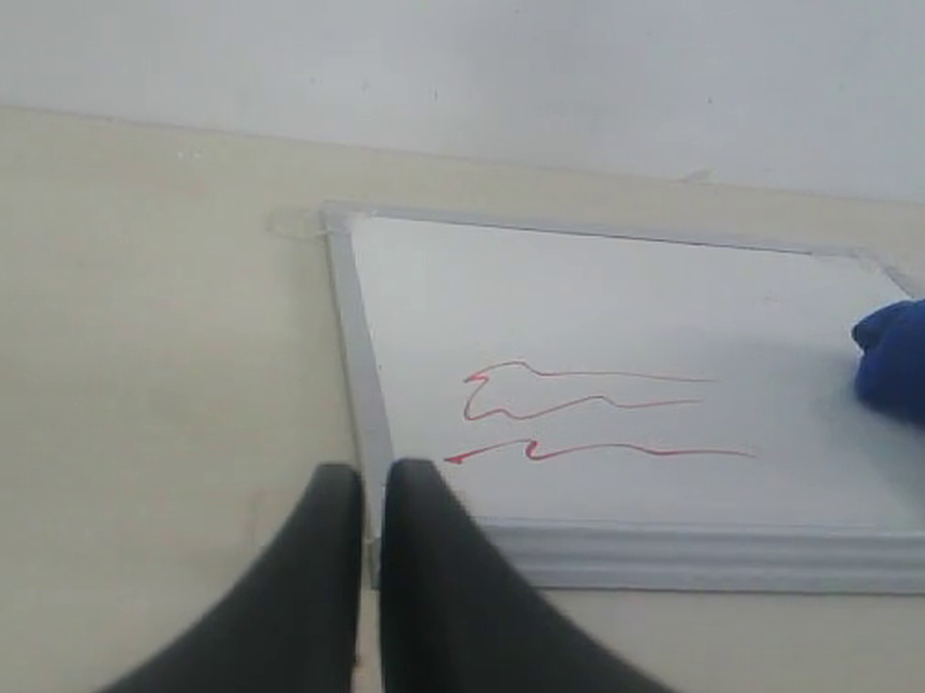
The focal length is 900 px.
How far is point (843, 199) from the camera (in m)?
0.763
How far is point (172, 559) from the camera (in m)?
0.339
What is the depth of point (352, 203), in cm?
60.6
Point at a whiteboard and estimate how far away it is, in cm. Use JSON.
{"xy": [632, 397], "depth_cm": 45.2}
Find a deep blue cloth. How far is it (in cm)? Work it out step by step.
Pixel: (916, 341)
Opposite edges: (911, 301), (911, 419)
Span in pixels = 419 - 301 = 118 px
True span ≈ 6.0 cm
Depth = focal length · true span / span in pixels = 900 · 6.0 / 118 = 45.8 cm
